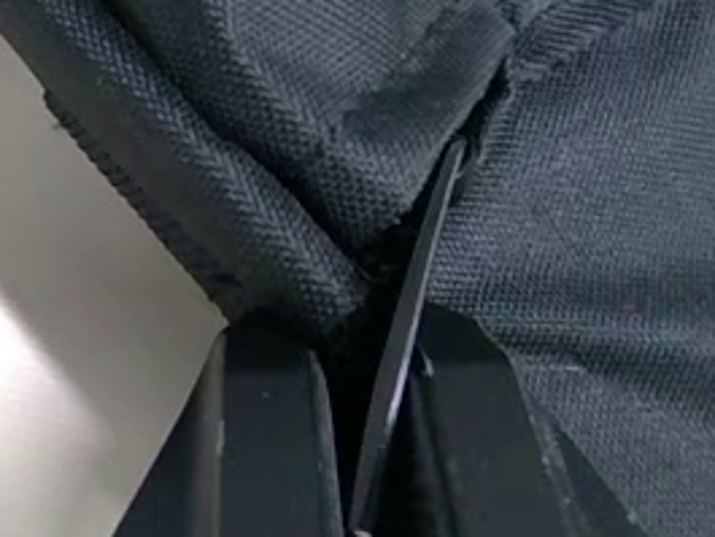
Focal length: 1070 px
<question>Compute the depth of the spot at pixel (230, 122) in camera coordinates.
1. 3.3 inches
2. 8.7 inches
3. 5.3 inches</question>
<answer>1.</answer>
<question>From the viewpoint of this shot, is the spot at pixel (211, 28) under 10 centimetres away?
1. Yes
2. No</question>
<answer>1.</answer>
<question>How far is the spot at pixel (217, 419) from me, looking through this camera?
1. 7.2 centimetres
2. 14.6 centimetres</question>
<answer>1.</answer>
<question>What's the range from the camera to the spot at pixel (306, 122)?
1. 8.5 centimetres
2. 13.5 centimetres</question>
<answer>1.</answer>
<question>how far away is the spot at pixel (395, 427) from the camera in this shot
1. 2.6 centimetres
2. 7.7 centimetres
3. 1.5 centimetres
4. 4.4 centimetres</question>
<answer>2.</answer>
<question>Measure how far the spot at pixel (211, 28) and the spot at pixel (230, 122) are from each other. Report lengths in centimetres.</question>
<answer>0.8 centimetres</answer>
